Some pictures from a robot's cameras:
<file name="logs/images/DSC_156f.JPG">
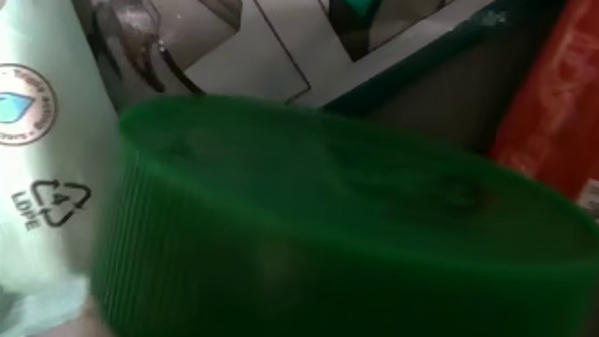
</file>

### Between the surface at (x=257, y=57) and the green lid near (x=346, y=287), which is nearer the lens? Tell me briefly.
The green lid near (x=346, y=287) is closest.

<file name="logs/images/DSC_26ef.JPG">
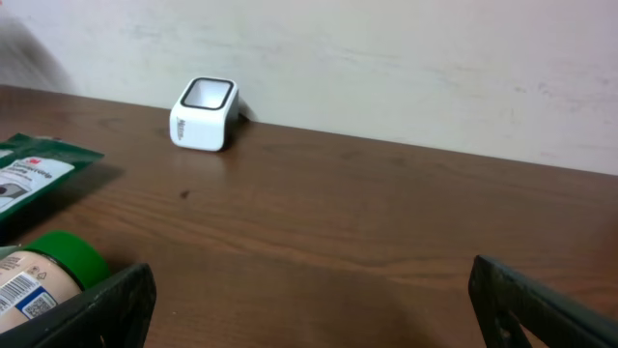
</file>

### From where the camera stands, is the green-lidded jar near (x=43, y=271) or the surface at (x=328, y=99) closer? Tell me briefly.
Going with the green-lidded jar near (x=43, y=271).

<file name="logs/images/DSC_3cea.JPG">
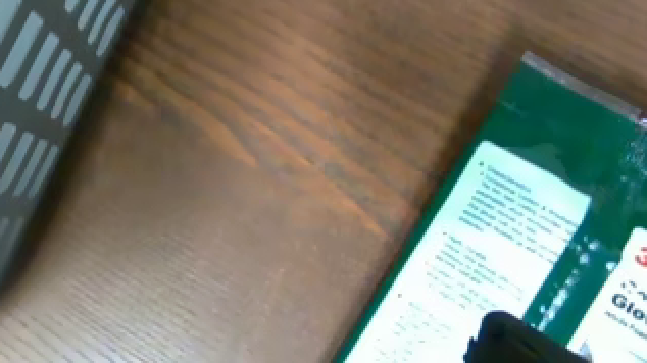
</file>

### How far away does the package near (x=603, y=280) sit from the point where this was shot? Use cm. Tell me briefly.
30.7 centimetres or so.

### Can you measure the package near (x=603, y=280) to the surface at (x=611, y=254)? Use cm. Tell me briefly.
I get 1.2 centimetres.

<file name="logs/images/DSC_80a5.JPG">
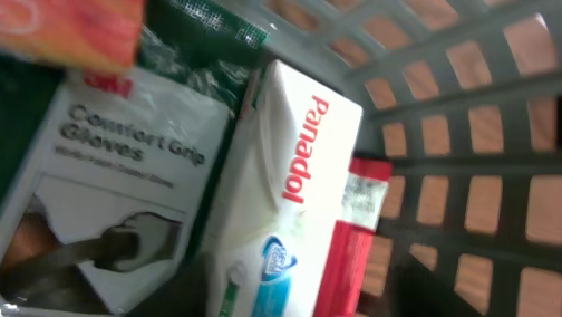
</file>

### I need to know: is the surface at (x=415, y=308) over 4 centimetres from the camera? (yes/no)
yes

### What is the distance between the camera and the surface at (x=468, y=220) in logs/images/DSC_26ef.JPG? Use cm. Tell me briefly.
The surface at (x=468, y=220) in logs/images/DSC_26ef.JPG sits about 40.9 centimetres away.

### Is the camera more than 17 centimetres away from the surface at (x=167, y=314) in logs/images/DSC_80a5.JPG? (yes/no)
no

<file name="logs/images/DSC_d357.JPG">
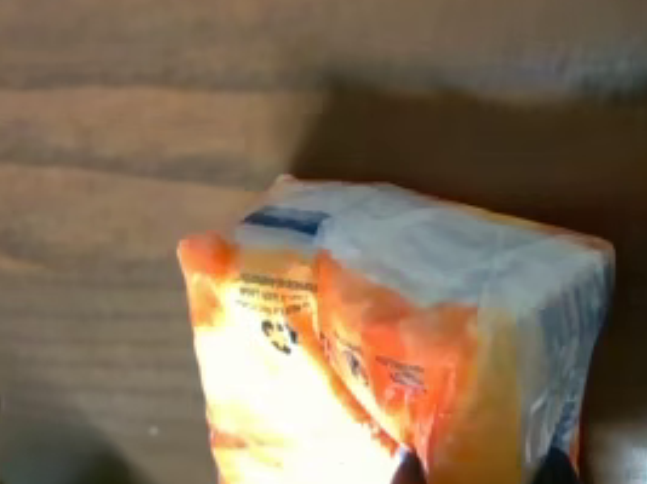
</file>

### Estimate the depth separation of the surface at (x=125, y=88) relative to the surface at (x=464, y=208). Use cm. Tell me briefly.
Close to 3.4 centimetres.

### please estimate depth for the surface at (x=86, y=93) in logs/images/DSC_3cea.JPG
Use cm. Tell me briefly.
Maybe 32.0 centimetres.

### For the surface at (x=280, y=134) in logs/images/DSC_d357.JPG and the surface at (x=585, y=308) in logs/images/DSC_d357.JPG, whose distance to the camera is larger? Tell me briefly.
My answer is the surface at (x=280, y=134) in logs/images/DSC_d357.JPG.

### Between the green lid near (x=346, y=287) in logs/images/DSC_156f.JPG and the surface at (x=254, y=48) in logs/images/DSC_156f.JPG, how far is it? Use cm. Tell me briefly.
Straight line: 5.6 centimetres.

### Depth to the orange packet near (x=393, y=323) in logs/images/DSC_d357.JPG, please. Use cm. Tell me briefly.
I'd say 8.2 centimetres.

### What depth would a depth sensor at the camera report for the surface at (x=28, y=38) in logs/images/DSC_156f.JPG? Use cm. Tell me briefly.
Its depth is about 8.5 centimetres.

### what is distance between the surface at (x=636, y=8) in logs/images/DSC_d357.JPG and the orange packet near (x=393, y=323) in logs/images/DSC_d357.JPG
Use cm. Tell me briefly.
4.1 centimetres or so.

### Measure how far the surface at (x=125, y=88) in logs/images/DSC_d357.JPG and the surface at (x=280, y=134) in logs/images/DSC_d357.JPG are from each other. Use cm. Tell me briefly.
About 3.1 centimetres apart.

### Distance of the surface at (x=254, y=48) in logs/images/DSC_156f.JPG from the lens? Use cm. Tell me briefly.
The depth is 10.2 centimetres.

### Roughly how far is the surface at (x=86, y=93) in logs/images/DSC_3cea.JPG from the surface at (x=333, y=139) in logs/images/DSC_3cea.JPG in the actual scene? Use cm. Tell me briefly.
About 12.9 centimetres apart.

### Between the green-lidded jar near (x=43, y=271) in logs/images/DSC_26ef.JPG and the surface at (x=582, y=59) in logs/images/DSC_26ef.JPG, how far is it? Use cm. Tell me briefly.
My estimate is 72.9 centimetres.

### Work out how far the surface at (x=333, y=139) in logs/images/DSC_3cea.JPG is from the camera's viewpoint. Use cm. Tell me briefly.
About 34.9 centimetres.

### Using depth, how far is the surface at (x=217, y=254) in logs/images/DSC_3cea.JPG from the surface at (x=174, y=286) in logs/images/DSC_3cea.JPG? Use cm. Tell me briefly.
About 2.7 centimetres apart.

